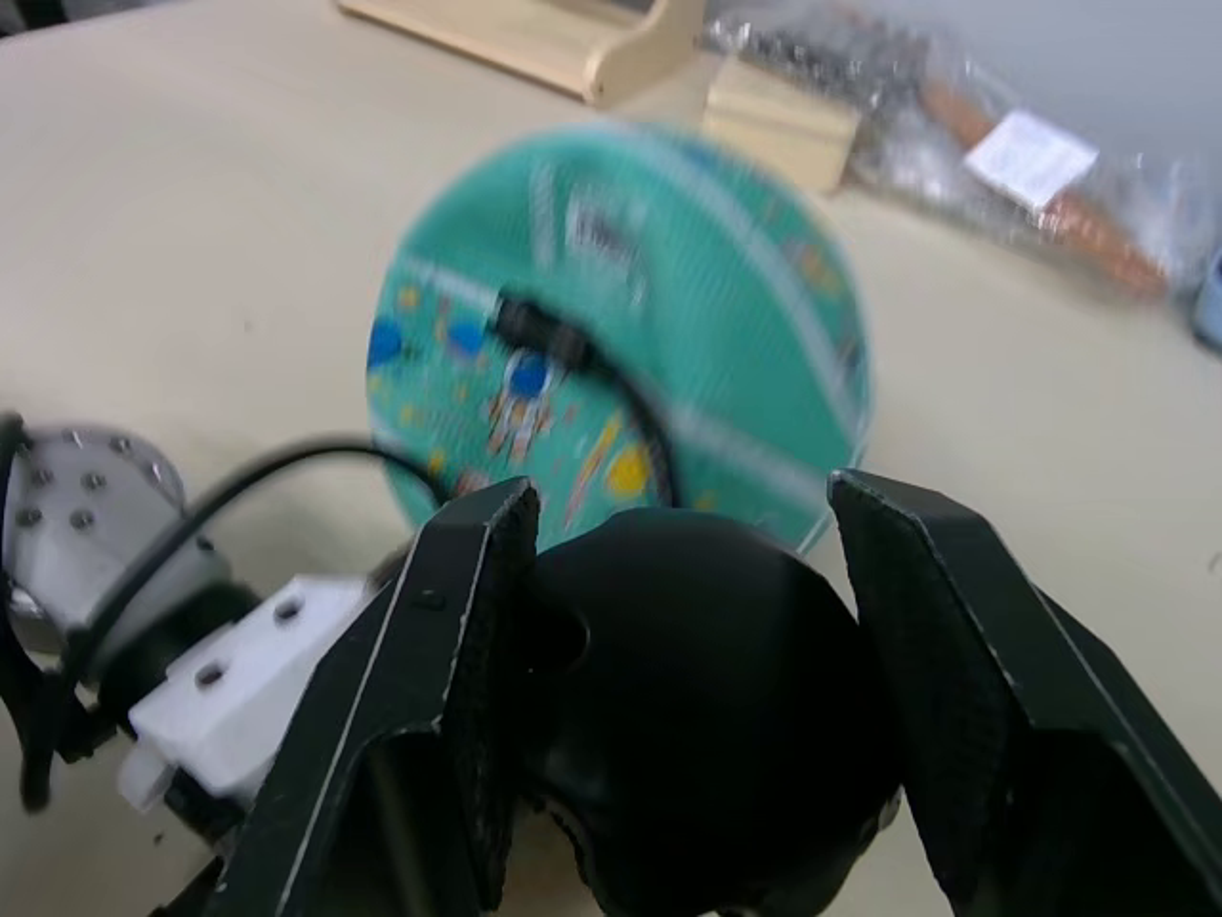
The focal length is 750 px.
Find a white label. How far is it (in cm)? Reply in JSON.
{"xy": [1028, 157], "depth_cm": 46.9}
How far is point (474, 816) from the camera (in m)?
0.062
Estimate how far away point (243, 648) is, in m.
0.164
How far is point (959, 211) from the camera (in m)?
0.495
